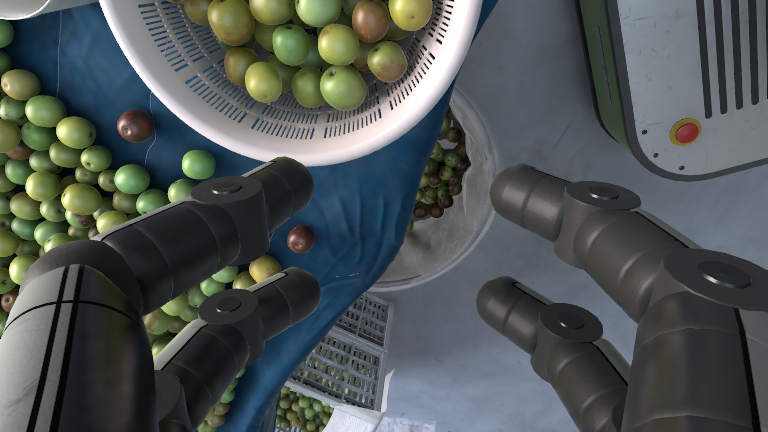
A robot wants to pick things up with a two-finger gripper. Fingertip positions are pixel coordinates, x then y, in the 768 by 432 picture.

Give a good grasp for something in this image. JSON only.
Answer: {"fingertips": [[671, 146], [699, 117]]}

